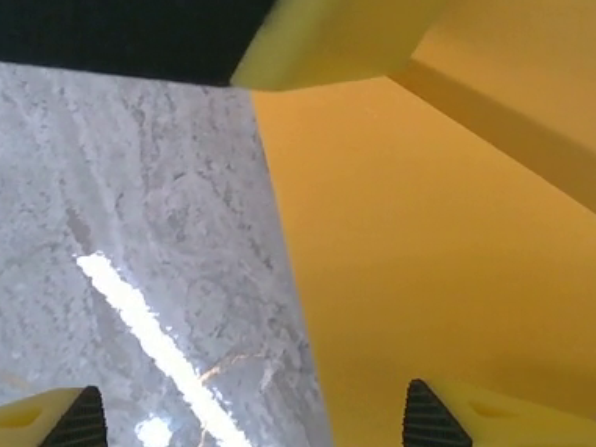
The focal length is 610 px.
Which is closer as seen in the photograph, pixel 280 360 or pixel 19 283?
pixel 280 360

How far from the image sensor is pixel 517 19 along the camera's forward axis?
133 mm

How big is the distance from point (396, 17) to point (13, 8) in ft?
0.143

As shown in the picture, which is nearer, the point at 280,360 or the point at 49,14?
the point at 49,14

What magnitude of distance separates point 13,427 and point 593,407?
4.15 inches

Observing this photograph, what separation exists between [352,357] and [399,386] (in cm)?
1.2

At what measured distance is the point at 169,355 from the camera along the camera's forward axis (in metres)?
0.151

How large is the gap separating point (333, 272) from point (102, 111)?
0.250 ft

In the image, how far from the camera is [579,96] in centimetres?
12.9

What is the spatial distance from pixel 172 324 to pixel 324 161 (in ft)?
0.179

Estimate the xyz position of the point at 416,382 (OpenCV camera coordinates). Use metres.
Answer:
(0.017, 0.023, 0.092)

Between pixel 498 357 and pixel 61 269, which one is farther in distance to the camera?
pixel 61 269

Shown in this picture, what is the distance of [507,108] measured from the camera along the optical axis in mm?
132

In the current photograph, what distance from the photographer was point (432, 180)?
13.5 centimetres

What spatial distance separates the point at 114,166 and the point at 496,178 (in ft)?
0.309

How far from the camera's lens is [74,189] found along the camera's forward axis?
0.529ft

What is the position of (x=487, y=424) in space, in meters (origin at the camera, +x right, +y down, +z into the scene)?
(0.023, 0.024, 0.078)

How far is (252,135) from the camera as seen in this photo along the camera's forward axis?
0.486ft

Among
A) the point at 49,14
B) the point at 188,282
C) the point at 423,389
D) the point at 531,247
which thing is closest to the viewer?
the point at 49,14

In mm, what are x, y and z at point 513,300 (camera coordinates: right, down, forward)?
(44, 16, 130)

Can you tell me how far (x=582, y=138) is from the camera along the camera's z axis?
128 mm

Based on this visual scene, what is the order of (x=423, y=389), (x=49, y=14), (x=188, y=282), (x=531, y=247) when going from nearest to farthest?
(x=49, y=14) < (x=423, y=389) < (x=531, y=247) < (x=188, y=282)

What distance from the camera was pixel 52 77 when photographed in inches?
6.52
